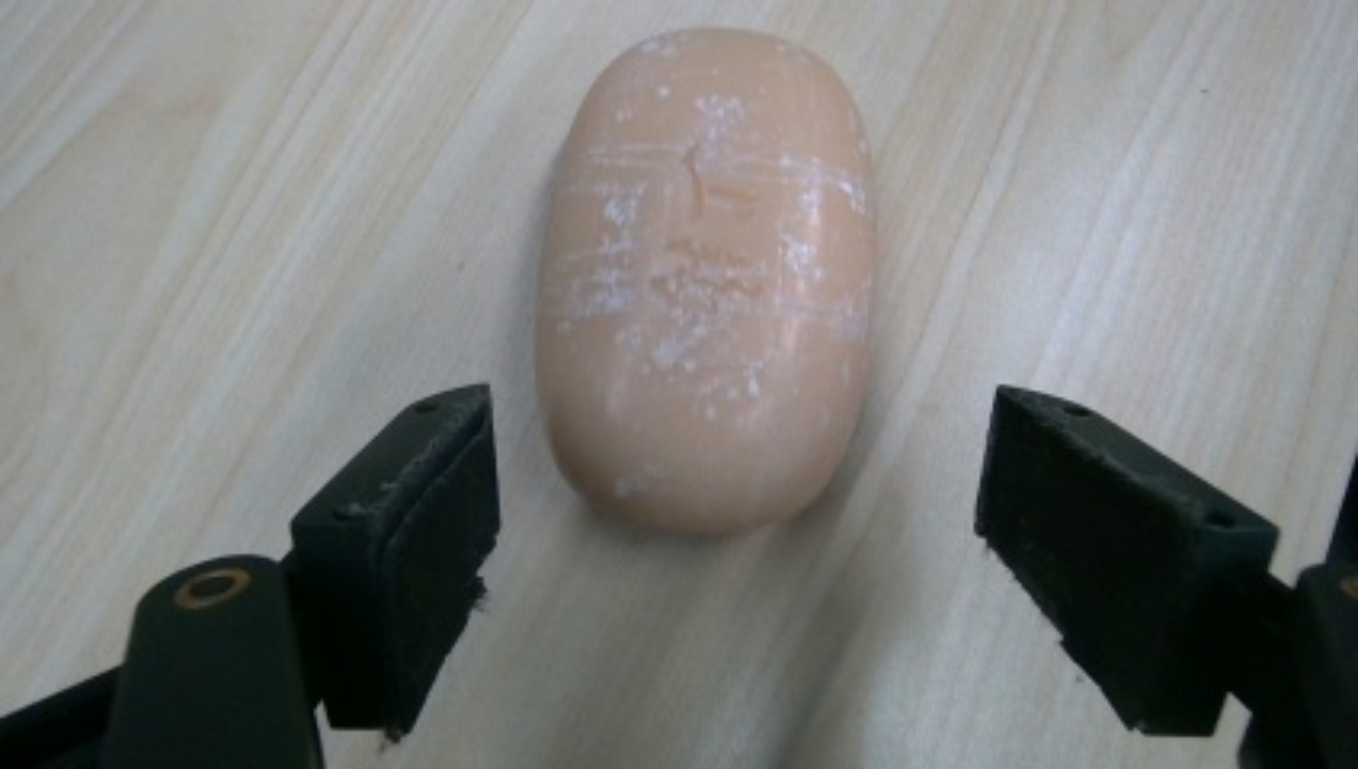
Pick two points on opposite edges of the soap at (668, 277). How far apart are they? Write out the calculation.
Actual size ≈ 5.5 cm
Edge pixels: (539, 267), (868, 294)
Apparent size = sqrt((868 - 539)^2 + (294 - 267)^2) = 330 px
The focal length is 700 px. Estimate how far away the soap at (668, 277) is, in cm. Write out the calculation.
Depth = focal length * actual size / apparent size = 700 * 5.5 / 330 = 11.7 cm
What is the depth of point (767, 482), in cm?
10.9
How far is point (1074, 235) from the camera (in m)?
0.14
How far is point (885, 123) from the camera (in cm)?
14.5
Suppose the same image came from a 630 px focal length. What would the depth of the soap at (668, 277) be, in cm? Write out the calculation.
Depth = focal length * actual size / apparent size = 630 * 5.5 / 330 = 10.5 cm
